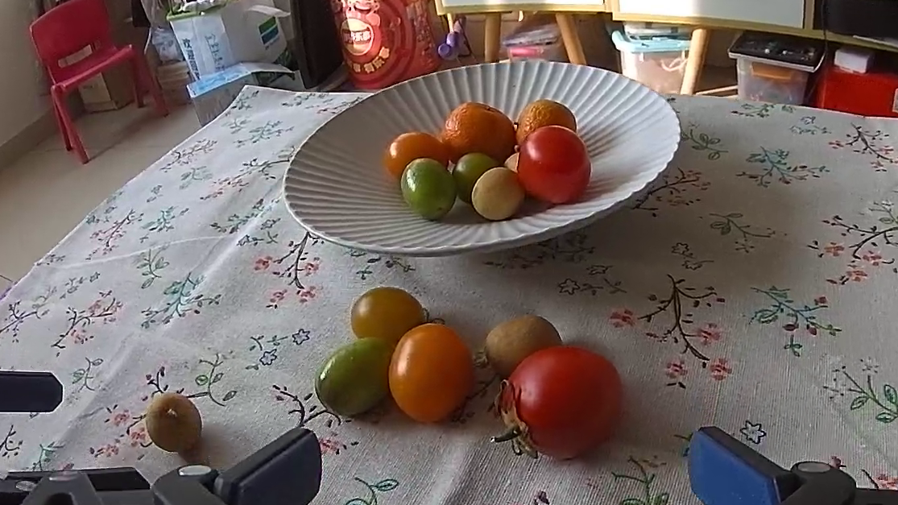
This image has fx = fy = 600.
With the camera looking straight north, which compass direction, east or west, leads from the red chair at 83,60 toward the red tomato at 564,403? East.
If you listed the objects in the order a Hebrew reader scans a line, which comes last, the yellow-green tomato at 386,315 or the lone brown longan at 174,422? The lone brown longan.
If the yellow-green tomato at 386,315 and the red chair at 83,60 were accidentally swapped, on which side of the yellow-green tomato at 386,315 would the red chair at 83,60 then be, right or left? Right.
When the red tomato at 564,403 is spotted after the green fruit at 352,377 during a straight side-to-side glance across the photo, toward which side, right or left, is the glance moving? Right.
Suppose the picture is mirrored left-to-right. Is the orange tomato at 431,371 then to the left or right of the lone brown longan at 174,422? Left.
